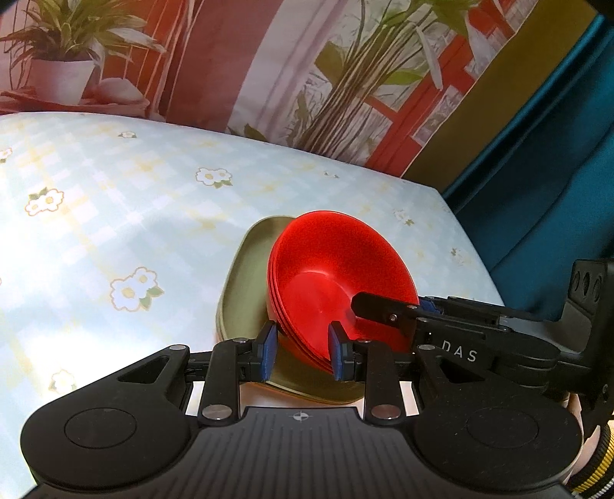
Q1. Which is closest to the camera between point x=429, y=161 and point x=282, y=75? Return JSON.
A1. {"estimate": "point x=282, y=75"}

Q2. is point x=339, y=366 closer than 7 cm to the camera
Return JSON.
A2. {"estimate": false}

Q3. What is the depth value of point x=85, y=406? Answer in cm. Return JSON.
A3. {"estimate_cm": 5.0}

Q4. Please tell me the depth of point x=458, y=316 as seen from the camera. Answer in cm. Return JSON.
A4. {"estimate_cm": 18.9}

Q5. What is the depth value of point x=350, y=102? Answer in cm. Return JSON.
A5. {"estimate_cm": 44.8}

